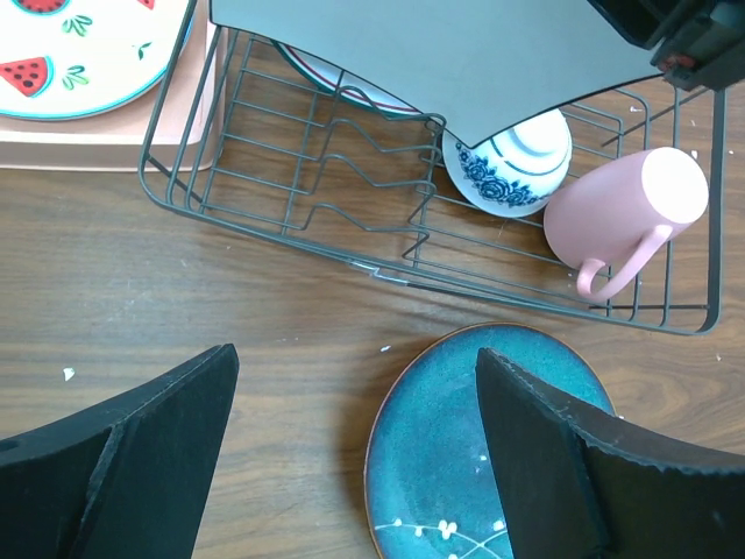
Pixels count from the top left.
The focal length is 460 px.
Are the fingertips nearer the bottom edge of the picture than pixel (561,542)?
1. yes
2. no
2. no
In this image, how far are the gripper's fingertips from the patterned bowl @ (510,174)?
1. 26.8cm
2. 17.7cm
1. 26.8cm
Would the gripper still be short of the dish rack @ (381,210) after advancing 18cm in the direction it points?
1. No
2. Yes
2. Yes
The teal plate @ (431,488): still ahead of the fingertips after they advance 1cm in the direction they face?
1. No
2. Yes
2. Yes
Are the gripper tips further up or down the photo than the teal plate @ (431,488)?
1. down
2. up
2. up
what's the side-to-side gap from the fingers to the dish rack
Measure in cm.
1.1cm to the right
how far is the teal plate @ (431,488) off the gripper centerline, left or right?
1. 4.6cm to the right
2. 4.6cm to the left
1. 4.6cm to the right
